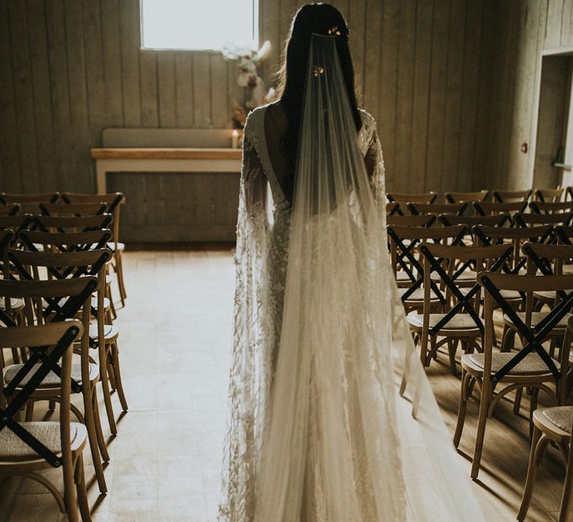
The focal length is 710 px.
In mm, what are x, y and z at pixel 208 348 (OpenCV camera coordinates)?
(-569, 639, 5180)

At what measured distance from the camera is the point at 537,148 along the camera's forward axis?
874cm

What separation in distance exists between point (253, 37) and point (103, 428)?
691cm

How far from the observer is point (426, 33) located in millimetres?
9824

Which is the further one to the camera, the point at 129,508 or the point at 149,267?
the point at 149,267

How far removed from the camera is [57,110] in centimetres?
922

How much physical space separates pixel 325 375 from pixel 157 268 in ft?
18.8

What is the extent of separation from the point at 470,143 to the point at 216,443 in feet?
24.9

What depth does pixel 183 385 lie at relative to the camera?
14.6 feet

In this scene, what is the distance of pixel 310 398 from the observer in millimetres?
2337

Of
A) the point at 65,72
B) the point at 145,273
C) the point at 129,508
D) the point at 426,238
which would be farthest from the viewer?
the point at 65,72

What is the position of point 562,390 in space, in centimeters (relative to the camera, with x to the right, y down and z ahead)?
(128, 60, 331)

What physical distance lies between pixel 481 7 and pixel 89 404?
871 centimetres

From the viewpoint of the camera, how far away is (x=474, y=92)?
395 inches

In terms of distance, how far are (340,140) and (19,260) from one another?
1.72 meters

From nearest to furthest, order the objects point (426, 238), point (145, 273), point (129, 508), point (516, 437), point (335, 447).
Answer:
point (335, 447) → point (129, 508) → point (516, 437) → point (426, 238) → point (145, 273)

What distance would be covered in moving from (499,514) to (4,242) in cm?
297

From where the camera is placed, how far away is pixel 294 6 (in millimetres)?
9501

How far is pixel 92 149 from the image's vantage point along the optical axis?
28.7 feet

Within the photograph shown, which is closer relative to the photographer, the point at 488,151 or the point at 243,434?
the point at 243,434

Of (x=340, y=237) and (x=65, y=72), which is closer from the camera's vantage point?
(x=340, y=237)

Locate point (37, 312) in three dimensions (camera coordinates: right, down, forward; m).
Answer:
(-1.32, 0.27, 3.76)

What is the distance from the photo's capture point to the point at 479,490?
3220mm
